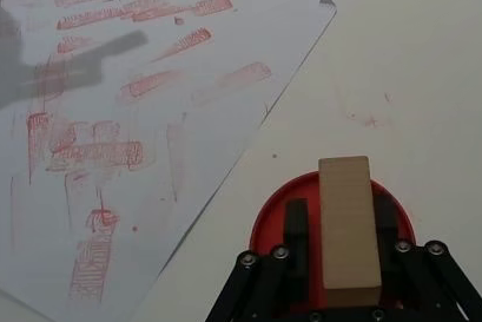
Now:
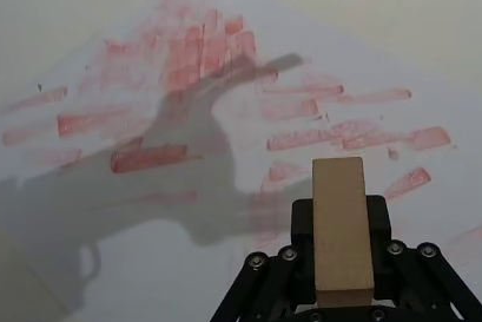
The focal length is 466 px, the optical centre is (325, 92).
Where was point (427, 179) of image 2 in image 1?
[207, 37]
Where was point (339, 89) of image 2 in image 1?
out of view
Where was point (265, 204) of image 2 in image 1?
[52, 72]
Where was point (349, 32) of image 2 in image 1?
out of view
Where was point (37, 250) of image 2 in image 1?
out of view
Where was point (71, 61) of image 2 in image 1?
out of view
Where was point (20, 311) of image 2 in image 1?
out of view
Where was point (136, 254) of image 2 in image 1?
out of view
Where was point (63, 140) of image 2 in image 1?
out of view
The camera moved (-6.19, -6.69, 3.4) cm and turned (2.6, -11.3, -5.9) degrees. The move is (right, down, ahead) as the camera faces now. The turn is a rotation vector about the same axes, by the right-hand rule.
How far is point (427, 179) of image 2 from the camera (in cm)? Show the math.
Same point in image 1: (207, 37)
Lens distortion: small
Corrected for the turn = (207, 37) rotated by (-2.6, 11.3, 5.9) degrees = (306, 53)
Shift in y = 53 - 179 = -126 px
Pixels from centre = 53 - 92 = -39 px
Depth = (focal length · move down - pixels from centre · move ahead) / shift = (466 · (-6.69) - (-39) · 3.4) / (-126) = (-3117.54 - (-132.6)) / (-126) = -2984.94 / (-126) = 23.7 cm
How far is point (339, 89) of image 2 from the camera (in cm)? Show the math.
Same point in image 1: out of view, so can't triangulate
Depth by eye ≈ 27.4 cm
